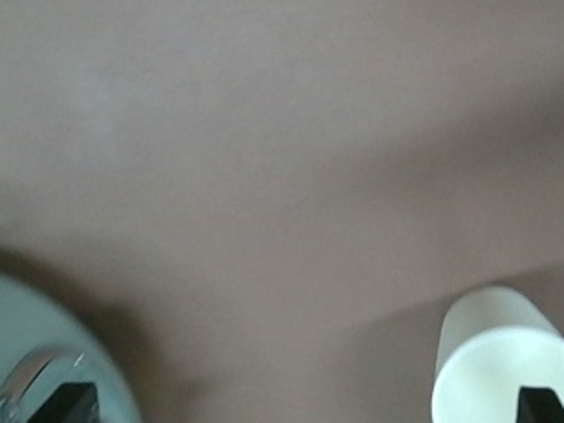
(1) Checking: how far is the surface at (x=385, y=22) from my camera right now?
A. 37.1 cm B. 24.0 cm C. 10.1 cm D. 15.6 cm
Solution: A
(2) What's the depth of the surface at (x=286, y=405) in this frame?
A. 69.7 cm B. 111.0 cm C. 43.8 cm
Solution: C
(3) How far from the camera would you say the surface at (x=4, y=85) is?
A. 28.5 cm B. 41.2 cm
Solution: B
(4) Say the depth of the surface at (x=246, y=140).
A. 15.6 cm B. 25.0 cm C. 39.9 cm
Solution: C
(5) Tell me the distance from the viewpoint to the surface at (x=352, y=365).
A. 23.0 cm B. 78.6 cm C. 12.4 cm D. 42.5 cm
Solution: D
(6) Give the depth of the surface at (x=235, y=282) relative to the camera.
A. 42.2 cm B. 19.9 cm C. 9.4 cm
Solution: A
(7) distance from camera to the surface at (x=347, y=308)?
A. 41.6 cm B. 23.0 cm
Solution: A
